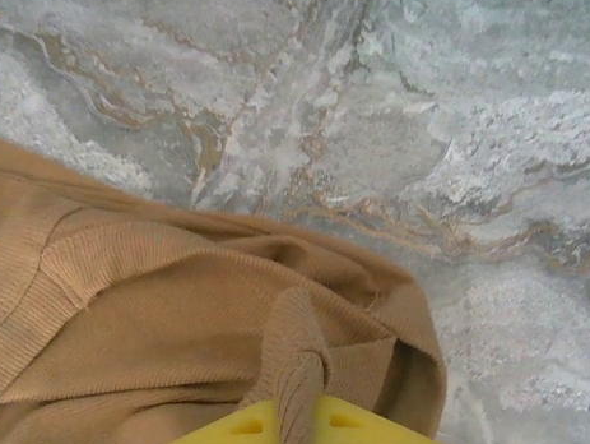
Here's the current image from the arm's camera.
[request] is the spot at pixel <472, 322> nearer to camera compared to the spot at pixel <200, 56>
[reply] yes
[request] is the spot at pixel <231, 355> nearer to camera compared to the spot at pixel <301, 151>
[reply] yes
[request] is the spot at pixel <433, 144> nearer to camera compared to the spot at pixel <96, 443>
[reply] no
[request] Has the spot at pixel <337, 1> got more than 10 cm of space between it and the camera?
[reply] yes
